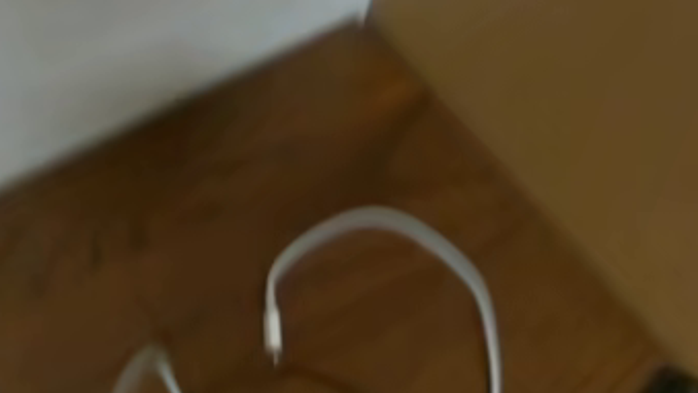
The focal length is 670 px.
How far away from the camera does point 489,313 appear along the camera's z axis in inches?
13.15

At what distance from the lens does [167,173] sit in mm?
341

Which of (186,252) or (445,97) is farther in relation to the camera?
(445,97)

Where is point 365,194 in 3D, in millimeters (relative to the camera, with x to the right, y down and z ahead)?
(8, -1, 355)

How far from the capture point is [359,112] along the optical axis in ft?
1.250

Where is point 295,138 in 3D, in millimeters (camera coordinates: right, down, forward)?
(-30, -31, 365)

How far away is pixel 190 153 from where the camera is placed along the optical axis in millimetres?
349

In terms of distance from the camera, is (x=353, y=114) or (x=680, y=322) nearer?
(x=680, y=322)

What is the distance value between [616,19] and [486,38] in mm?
75

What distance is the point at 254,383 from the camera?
0.973 feet

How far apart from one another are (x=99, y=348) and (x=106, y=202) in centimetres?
7.5

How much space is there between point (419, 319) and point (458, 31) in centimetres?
14.9

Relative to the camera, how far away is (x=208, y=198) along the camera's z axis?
13.30 inches

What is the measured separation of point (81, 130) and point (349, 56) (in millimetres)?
161

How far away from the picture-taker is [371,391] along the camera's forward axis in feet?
0.997

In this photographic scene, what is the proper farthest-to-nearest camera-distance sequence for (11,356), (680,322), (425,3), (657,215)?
(425,3), (680,322), (657,215), (11,356)

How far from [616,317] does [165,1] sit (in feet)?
0.880

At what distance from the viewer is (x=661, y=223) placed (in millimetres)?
306

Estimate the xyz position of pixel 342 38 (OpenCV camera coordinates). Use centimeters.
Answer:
(-0.5, -9.6, 40.7)

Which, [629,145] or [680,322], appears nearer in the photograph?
[629,145]

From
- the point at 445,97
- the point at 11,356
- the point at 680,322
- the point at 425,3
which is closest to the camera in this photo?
the point at 11,356

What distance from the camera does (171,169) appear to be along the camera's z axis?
0.342 meters

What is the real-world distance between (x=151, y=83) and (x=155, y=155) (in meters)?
0.037
